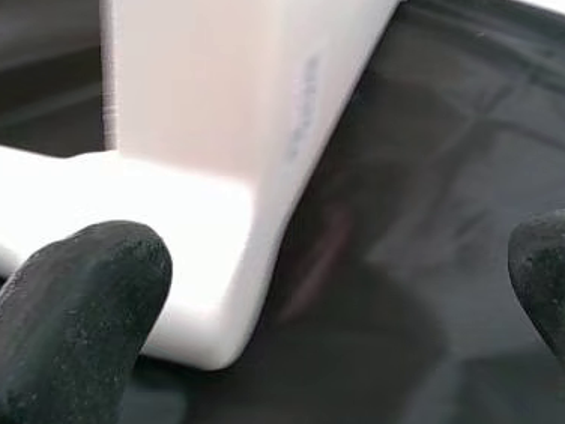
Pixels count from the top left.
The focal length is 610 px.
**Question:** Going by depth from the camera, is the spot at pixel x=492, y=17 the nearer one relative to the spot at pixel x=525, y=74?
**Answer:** nope

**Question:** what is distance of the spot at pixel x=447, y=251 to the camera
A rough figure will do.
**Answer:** Roughly 21 centimetres from the viewpoint.

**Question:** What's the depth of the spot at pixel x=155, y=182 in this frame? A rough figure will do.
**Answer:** I'd estimate 16 centimetres.

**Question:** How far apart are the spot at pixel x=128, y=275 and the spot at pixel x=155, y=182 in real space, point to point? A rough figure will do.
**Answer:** Just about 7 centimetres.

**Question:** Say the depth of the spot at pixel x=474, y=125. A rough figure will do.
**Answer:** The camera is 33 centimetres from the spot at pixel x=474, y=125.

